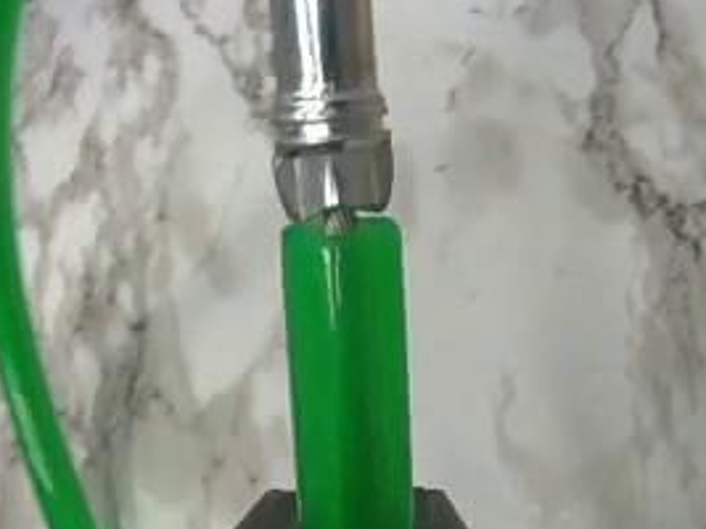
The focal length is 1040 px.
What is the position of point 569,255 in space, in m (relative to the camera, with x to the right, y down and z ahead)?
(0.049, -0.002, 0.234)

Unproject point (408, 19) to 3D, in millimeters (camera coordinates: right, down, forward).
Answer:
(16, -67, 295)

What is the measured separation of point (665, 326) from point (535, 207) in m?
0.05

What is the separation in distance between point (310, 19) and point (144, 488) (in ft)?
0.65

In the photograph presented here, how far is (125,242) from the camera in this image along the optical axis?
1.089 feet

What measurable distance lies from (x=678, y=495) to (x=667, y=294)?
0.141 feet

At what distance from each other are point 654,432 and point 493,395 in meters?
0.04

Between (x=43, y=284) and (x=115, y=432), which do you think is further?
(x=43, y=284)

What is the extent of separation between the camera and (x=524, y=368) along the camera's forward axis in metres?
0.23

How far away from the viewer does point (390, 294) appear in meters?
0.12

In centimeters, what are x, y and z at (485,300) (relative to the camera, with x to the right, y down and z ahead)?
(3.1, 0.9, 24.3)

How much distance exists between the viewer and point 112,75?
373 mm

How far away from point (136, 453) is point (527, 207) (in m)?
0.13

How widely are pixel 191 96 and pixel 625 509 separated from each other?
0.20 metres

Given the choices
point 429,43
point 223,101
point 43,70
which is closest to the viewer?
point 429,43

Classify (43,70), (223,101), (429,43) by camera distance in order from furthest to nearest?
(43,70) → (223,101) → (429,43)

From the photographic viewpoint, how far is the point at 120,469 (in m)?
0.29

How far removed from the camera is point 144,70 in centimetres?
36.2

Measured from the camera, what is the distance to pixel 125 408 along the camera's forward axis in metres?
0.30

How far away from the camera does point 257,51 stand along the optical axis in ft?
1.08

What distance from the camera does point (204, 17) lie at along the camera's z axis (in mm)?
353

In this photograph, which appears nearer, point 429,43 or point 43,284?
point 429,43
